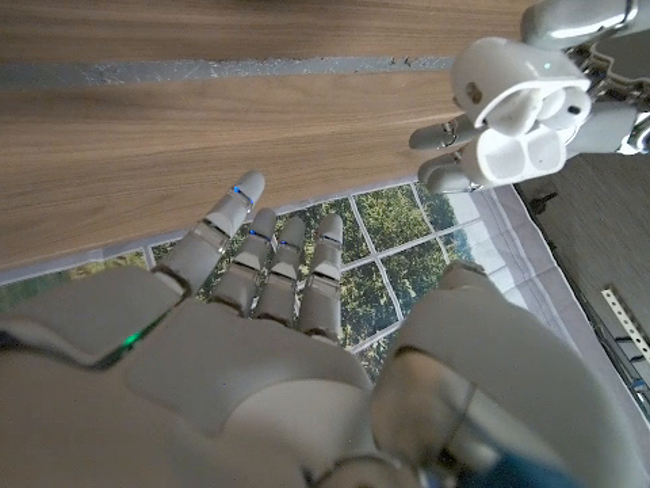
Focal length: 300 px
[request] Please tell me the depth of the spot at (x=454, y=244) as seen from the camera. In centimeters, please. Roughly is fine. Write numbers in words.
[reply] seventy-four centimetres
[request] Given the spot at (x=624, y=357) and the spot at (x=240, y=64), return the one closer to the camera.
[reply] the spot at (x=240, y=64)
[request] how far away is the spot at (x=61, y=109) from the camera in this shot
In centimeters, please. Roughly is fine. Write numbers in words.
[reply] twenty-three centimetres
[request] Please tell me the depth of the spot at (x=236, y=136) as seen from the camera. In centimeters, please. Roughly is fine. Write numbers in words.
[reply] thirty-six centimetres
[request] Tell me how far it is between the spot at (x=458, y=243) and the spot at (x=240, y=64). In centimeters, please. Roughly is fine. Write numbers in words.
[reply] sixty-three centimetres
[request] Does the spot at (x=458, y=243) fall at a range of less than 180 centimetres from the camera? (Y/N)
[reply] Y
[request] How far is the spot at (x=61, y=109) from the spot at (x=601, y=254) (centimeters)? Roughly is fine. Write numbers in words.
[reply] two hundred twenty-three centimetres
